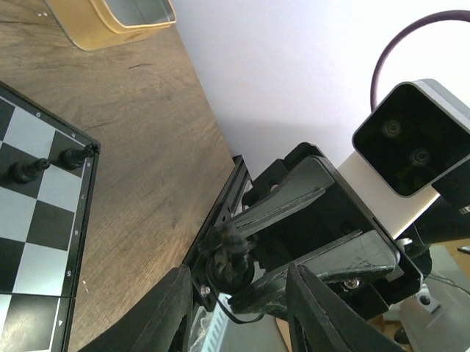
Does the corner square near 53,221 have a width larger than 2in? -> No.
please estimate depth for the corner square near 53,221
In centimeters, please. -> About 21.2cm.
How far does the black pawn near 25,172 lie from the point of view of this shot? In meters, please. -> Somewhere near 0.202m.
